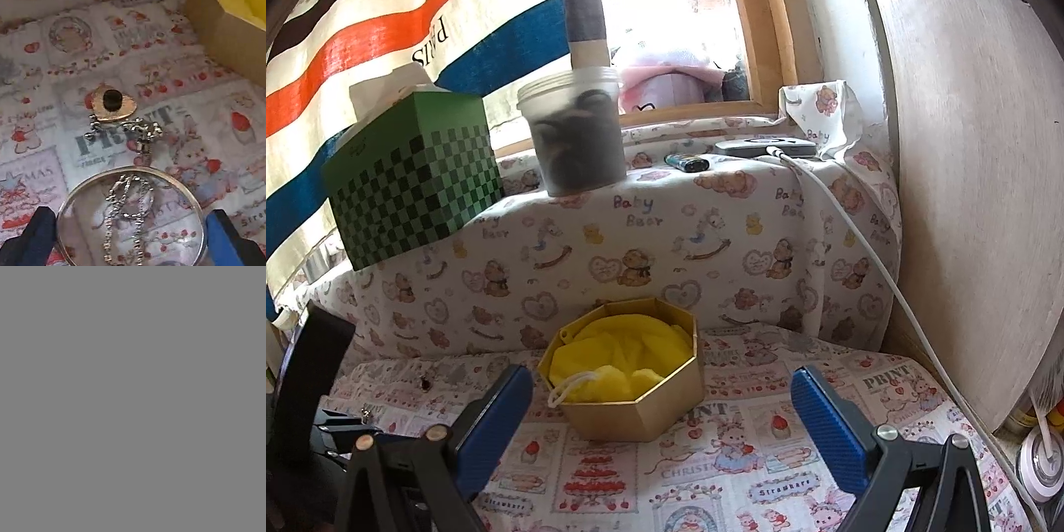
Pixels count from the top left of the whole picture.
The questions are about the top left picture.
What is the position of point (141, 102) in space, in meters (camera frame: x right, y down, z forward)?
(0.005, -0.016, 0.148)

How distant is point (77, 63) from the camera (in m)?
0.159

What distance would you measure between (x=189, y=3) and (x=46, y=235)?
16.9 centimetres

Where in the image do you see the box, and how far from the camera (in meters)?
[255,53], 0.141 meters

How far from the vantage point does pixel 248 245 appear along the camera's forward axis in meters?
0.085

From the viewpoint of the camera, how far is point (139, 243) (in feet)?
0.386

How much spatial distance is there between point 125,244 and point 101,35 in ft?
0.413

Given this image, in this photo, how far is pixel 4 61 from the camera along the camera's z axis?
158mm

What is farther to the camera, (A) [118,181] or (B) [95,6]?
(B) [95,6]

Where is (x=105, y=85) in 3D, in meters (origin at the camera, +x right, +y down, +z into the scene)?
(-0.015, -0.027, 0.153)

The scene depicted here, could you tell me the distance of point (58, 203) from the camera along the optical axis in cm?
12.3

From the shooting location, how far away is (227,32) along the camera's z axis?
14.2 cm

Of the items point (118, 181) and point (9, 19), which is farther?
point (9, 19)

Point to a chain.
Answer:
[126,227]

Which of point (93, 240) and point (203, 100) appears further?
point (203, 100)

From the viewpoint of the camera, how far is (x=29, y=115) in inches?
5.61

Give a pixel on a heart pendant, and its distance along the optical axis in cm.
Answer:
(114, 108), 14.4 cm

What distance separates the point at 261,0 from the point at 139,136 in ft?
0.467

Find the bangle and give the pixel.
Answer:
(84, 191)

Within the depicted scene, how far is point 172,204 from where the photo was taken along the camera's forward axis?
12.5 centimetres

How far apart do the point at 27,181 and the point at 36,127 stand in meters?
0.030
